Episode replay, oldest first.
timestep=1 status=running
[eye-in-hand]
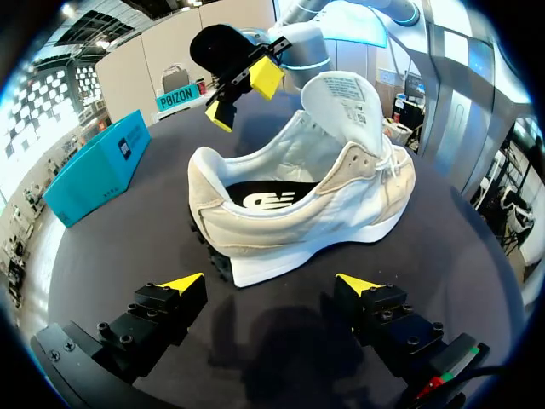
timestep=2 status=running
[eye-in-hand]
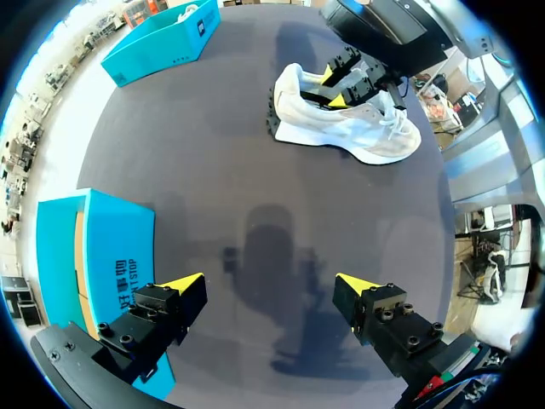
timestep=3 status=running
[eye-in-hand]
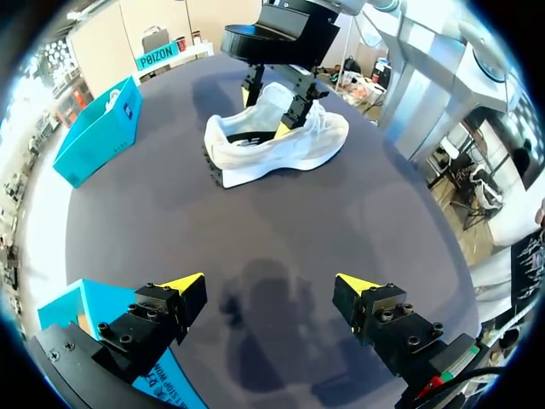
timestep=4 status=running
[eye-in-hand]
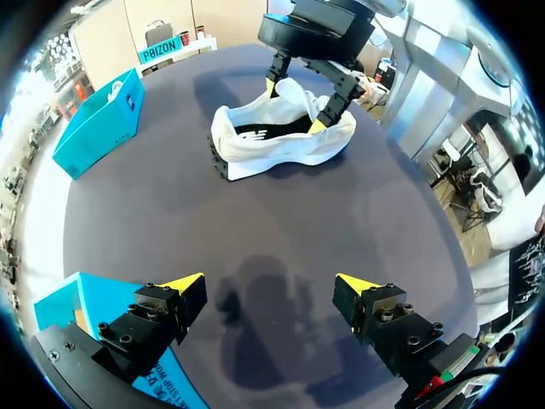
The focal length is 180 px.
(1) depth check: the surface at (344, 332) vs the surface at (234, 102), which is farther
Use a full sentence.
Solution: From the camera's viewpoint, the farther of the surface at (344, 332) and the surface at (234, 102) is the surface at (234, 102).
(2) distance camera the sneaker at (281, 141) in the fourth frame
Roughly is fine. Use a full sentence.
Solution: Measured from the camera, the sneaker at (281, 141) in the fourth frame is 26 centimetres away.
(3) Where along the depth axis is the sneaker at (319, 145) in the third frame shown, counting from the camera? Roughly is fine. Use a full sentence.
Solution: By my estimate, the sneaker at (319, 145) in the third frame shown is 30 centimetres from the camera.
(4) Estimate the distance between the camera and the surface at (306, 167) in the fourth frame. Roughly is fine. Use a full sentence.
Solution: Along the camera's viewing axis, the surface at (306, 167) in the fourth frame is 33 centimetres out.
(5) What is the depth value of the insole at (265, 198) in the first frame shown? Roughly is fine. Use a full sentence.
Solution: In camera coordinates, the insole at (265, 198) in the first frame shown has a depth of 17 centimetres.
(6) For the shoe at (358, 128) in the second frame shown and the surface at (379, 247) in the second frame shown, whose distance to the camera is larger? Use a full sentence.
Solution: When the shoe at (358, 128) in the second frame shown and the surface at (379, 247) in the second frame shown are compared by camera distance, the farther is the surface at (379, 247) in the second frame shown.
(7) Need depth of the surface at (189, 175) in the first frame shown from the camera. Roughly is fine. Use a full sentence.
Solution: Measured from the camera, the surface at (189, 175) in the first frame shown is 10 centimetres away.
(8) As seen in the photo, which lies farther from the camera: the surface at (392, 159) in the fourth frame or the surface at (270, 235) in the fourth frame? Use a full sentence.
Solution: Checking the surface at (392, 159) in the fourth frame against the surface at (270, 235) in the fourth frame, the farther from the camera turns out to be the surface at (392, 159) in the fourth frame.
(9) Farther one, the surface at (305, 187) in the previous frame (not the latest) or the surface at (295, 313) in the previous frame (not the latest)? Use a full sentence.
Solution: Of the surface at (305, 187) in the previous frame (not the latest) and the surface at (295, 313) in the previous frame (not the latest), the one with the larger depth is the surface at (305, 187) in the previous frame (not the latest).
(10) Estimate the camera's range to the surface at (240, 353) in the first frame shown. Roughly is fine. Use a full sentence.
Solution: The surface at (240, 353) in the first frame shown sits 12 centimetres from the camera.
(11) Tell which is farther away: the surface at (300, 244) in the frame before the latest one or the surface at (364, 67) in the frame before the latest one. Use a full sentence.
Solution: Between the surface at (300, 244) in the frame before the latest one and the surface at (364, 67) in the frame before the latest one, the one lying at greater depth is the surface at (364, 67) in the frame before the latest one.
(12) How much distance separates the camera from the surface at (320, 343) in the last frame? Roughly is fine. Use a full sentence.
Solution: The camera sees the surface at (320, 343) in the last frame at a depth of 20 centimetres.
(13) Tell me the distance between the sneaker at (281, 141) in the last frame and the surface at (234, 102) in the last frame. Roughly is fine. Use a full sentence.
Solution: The distance of the sneaker at (281, 141) in the last frame from the surface at (234, 102) in the last frame is about 26 centimetres.
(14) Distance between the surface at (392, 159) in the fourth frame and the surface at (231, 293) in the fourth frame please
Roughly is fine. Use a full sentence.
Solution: The distance from the surface at (392, 159) in the fourth frame to the surface at (231, 293) in the fourth frame is 44 centimetres.
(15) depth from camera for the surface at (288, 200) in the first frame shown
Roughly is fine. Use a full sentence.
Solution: Along the camera's viewing axis, the surface at (288, 200) in the first frame shown is 17 centimetres out.
